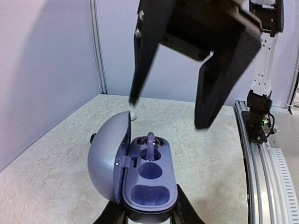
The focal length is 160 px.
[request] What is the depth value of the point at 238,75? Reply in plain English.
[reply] Somewhere near 9.0 cm.
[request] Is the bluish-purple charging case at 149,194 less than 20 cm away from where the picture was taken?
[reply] yes
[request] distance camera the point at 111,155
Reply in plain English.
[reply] Around 6.9 cm.
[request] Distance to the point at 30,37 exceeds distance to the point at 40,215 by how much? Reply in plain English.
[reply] The point at 30,37 is farther by 18.8 cm.
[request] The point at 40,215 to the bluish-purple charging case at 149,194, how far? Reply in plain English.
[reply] Just about 36.7 cm.
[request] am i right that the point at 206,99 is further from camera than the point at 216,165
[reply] no
